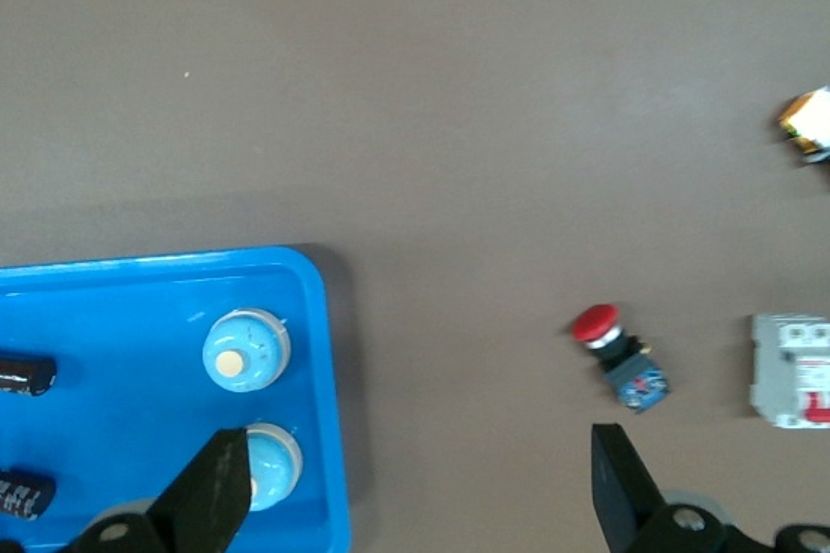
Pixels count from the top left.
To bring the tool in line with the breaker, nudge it right.
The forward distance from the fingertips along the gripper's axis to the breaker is 8.5 inches.
